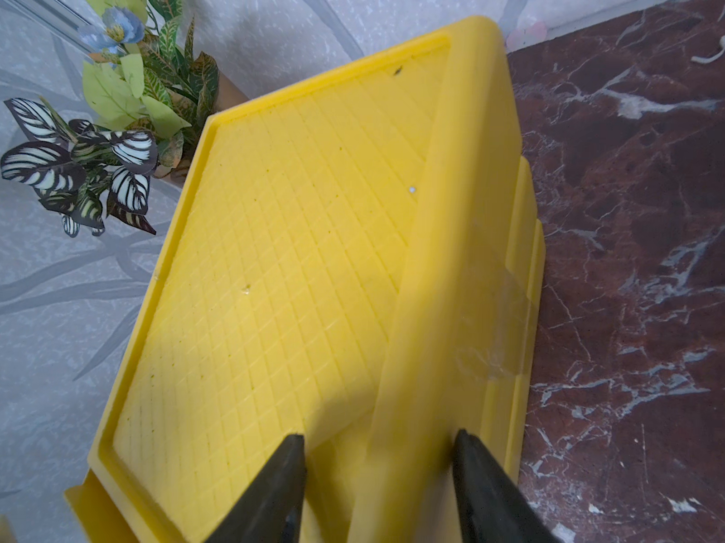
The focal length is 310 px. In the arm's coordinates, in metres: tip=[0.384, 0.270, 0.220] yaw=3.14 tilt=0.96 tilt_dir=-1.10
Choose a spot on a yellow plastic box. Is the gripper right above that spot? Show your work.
Yellow plastic box: pixel (338, 315)
Spot straight below the gripper: (380, 447)
Offset right in the image ~ -0.011 m
Offset up in the image ~ 0.039 m
Image right, in the arm's axes = (cos(yaw), sin(yaw)) = (cos(3.14), sin(3.14)) = (-1.000, 0.002)
Image up, in the arm's axes = (-sin(yaw), cos(yaw)) = (-0.002, -1.000)
Move = offset right * image right + offset up * image up = -0.011 * (-1.000, 0.002) + 0.039 * (-0.002, -1.000) = (0.011, -0.039) m
Target = tip + move = (0.384, 0.270) + (0.011, -0.039) = (0.395, 0.231) m
Length of the move = sqrt(0.011**2 + (-0.039)**2) = 0.041 m
Lined up (within 0.02 m)? 0.041 >= 0.02, so no
